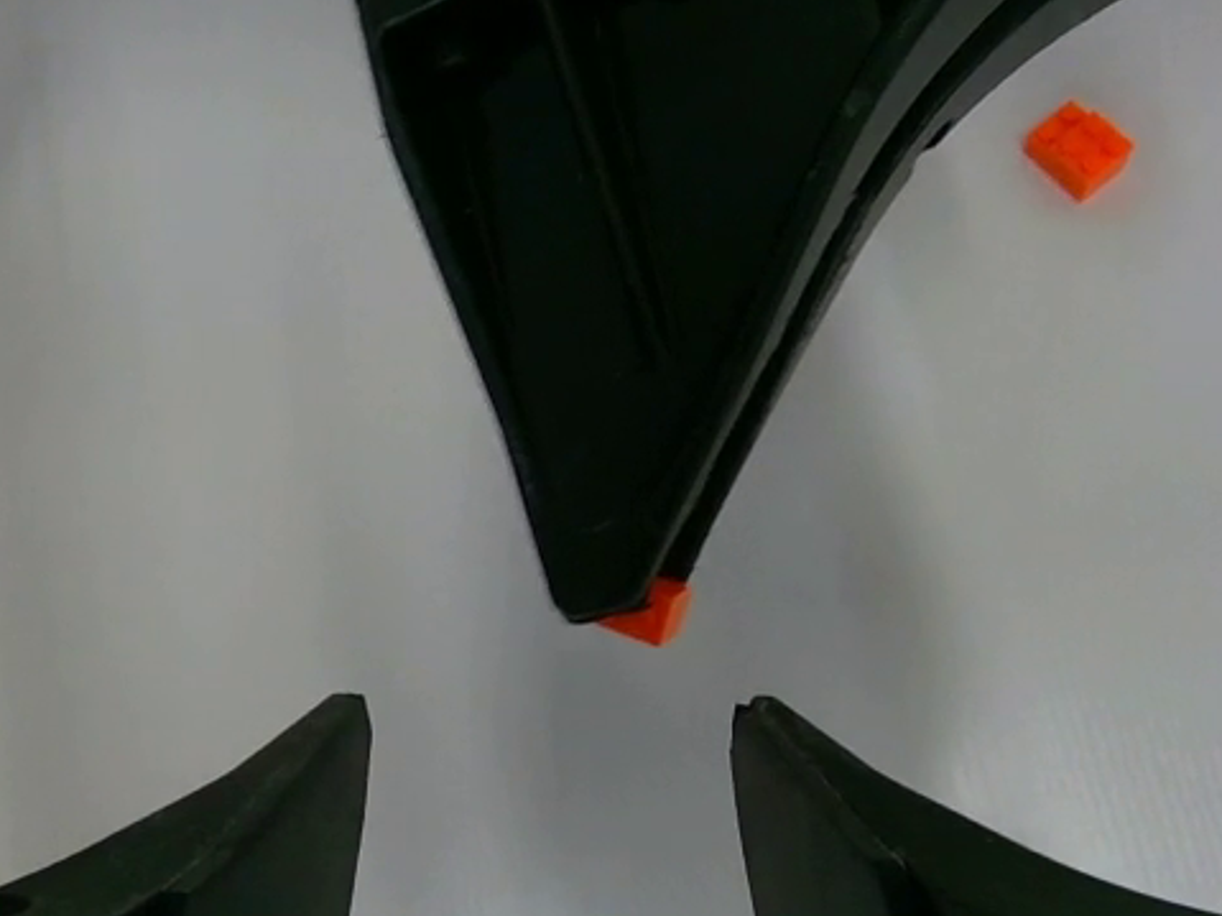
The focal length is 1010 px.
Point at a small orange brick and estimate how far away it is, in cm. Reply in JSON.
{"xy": [1077, 146], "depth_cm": 28.2}
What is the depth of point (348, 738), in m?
0.137
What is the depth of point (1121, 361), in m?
0.280
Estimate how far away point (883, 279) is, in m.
0.301
